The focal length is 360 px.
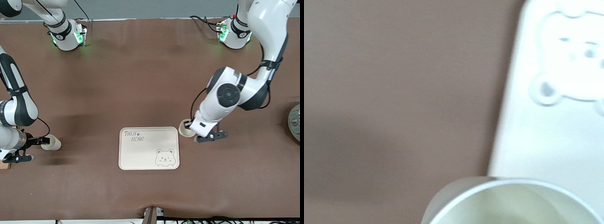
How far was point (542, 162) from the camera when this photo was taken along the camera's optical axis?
0.331 meters

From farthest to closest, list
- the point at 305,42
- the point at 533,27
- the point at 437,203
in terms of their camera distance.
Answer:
the point at 533,27, the point at 305,42, the point at 437,203

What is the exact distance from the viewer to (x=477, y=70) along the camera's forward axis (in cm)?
31.6

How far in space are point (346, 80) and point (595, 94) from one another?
0.220 meters

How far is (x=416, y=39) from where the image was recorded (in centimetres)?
30.6

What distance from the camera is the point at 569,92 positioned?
327 millimetres

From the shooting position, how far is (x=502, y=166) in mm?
325

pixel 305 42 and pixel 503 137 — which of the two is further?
pixel 503 137

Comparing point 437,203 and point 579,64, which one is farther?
point 579,64

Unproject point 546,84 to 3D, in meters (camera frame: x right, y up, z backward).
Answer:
(0.081, 0.024, -0.323)

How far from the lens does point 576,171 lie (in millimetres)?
337

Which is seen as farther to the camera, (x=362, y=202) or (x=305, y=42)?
(x=362, y=202)

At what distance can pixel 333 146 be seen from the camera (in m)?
0.307

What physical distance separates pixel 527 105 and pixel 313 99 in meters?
0.184

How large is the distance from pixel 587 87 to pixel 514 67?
7.0 centimetres

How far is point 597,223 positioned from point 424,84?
194 millimetres

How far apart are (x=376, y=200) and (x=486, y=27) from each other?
18.0 centimetres

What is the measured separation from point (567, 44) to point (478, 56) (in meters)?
0.078

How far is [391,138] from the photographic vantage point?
313 mm

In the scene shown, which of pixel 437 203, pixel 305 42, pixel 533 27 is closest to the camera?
pixel 437 203

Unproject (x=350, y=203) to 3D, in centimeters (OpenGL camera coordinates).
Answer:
(-9.2, -8.1, -31.5)

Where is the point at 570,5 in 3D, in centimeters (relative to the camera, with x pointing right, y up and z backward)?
(10.0, 9.1, -31.5)

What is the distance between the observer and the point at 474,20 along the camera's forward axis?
0.310 m
